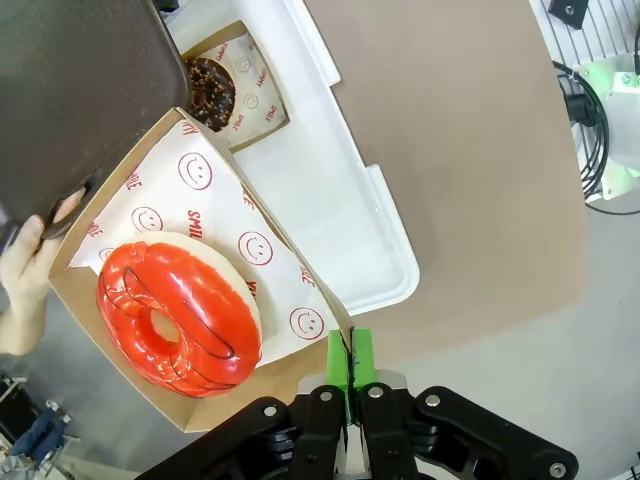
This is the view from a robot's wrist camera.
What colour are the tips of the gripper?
The gripper tips are green.
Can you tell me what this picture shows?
A robot gripper is at the edge of an open cardboard box holding a red iced donut, with a smaller box holding a chocolate donut on a white tray nearby.
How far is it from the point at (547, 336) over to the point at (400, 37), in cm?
Roughly 145.1 centimetres
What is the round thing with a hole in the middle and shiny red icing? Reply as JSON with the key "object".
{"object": "donut"}
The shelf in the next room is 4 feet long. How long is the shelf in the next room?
4 feet long
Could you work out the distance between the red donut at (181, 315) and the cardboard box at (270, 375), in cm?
Roughly 7.2 centimetres
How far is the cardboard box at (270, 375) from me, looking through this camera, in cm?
Roughly 18.8 centimetres
